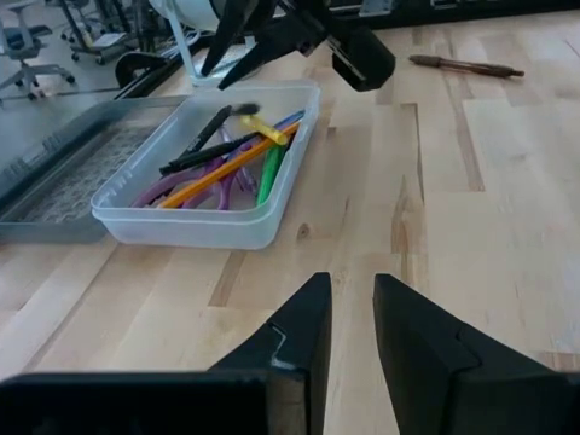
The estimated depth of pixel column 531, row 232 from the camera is 237 mm.
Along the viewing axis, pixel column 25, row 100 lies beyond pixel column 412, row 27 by 2636 mm.
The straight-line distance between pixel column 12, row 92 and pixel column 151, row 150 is 3961 mm.
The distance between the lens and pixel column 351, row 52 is 271 mm.
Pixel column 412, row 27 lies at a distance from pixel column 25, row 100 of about 3531 mm.
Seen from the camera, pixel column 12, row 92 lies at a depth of 3462 mm.
